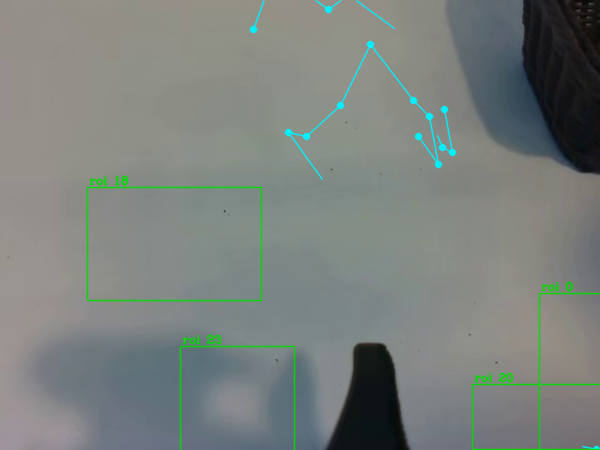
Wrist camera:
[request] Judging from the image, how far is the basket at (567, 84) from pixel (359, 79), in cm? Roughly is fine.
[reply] 12 cm.
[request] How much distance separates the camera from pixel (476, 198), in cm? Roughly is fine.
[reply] 26 cm.
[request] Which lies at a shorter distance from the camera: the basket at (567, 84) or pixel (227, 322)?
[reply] Pixel (227, 322).
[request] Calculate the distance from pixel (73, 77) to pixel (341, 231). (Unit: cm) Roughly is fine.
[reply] 20 cm.
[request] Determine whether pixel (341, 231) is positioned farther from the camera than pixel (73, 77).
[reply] No.
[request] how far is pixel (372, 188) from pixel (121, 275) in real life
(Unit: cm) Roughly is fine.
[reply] 13 cm.
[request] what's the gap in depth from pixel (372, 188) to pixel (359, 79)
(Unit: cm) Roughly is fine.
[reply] 5 cm.
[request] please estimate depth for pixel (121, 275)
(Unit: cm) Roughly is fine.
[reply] 23 cm.
